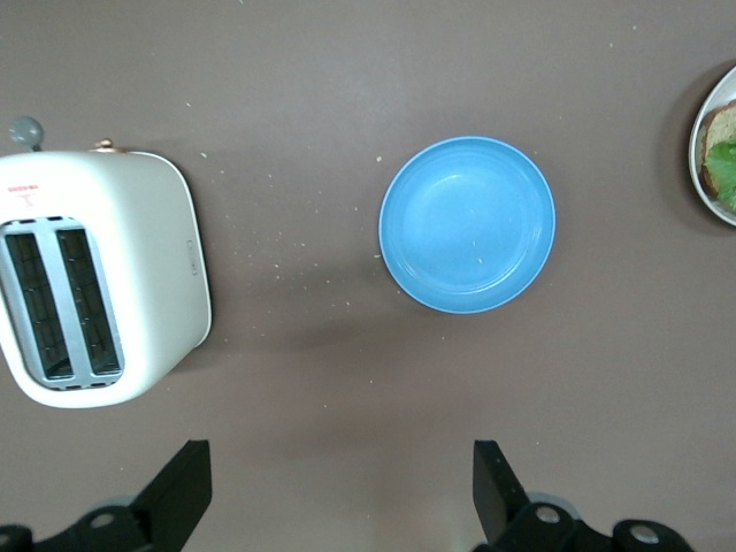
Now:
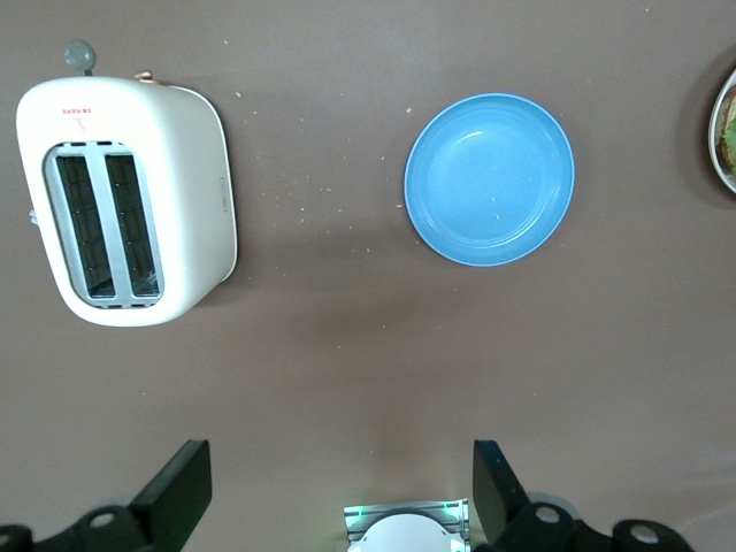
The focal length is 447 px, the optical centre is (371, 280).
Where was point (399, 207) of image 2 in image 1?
[377, 257]
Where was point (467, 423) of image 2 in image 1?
[468, 479]
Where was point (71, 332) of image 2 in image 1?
[43, 408]
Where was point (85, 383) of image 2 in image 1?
[59, 461]
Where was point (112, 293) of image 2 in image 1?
[70, 373]
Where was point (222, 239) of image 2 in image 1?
[192, 304]
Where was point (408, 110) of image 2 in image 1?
[378, 159]
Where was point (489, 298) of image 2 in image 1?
[479, 345]
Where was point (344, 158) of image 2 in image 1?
[316, 211]
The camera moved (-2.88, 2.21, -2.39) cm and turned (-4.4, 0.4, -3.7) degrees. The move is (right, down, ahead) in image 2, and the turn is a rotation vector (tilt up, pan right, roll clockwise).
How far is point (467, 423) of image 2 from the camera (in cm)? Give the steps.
In image 1: (468, 479)
Lens distortion: small
Without the rotation = (468, 479) rotated by (4.4, -0.4, 3.7) degrees = (450, 444)
Parallax in y = 444 - 423 = 21 px
Pixels from centre = 444 - 280 = 164 px
Depth = (focal length × move down - pixels from centre × move ahead) / parallax = (447 × 2.21 - 164 × (-2.39)) / 21 = (987.87 - (-391.96)) / 21 = 1379.83 / 21 = 65.7 cm
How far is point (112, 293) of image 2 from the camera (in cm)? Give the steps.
In image 1: (70, 373)
Lens distortion: small
Without the rotation = (70, 373) rotated by (4.4, -0.4, 3.7) degrees = (65, 319)
Parallax in x = 65 - 112 = -47 px
Pixels from centre = 65 - 371 = -306 px
Depth = (focal length × move right - pixels from centre × move ahead) / parallax = (447 × (-2.88) - (-306) × (-2.39)) / (-47) = (-1287.36 - 731.34) / (-47) = -2018.7 / (-47) = 43.0 cm
